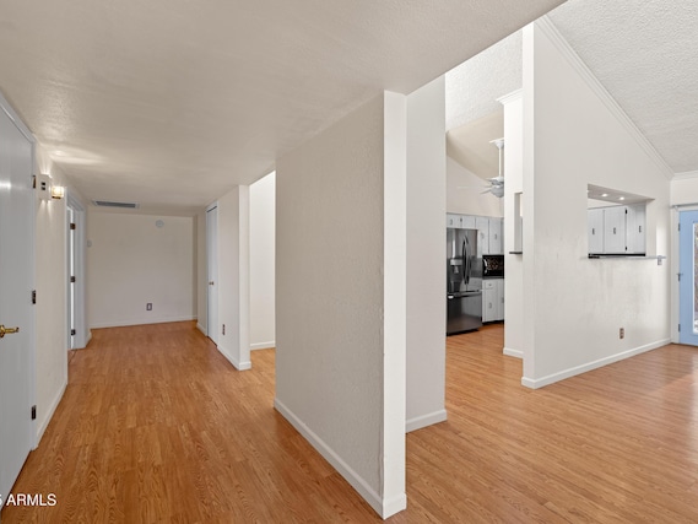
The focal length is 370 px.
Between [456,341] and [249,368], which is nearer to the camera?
[249,368]

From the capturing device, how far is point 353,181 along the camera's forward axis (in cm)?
212

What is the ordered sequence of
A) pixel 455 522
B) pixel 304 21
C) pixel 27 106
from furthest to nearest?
pixel 27 106 → pixel 455 522 → pixel 304 21

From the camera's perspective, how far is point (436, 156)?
2867 mm

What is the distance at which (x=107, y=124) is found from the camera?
2.40 metres

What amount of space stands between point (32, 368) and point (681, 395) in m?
5.42

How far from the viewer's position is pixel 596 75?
4222 millimetres

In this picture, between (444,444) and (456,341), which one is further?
(456,341)

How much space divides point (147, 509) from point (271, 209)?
4045 mm

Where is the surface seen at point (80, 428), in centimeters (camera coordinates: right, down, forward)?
(-207, 129, 290)

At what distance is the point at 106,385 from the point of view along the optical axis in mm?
3874

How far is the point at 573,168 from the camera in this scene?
3982 millimetres

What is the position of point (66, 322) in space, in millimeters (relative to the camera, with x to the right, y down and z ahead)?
(-2934, 626, 3920)

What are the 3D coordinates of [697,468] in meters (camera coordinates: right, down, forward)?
(2.17, 1.28, 2.21)

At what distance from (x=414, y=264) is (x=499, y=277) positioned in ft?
17.3

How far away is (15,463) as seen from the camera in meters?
2.20

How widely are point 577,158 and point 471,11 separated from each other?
11.7ft

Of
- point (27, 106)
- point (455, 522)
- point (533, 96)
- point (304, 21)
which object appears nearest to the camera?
point (304, 21)

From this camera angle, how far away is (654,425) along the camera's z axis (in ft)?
9.17

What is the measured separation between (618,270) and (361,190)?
419cm

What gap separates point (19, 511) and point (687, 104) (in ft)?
23.3

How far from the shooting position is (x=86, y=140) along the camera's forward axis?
2.75 m

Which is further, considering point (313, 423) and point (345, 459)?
point (313, 423)
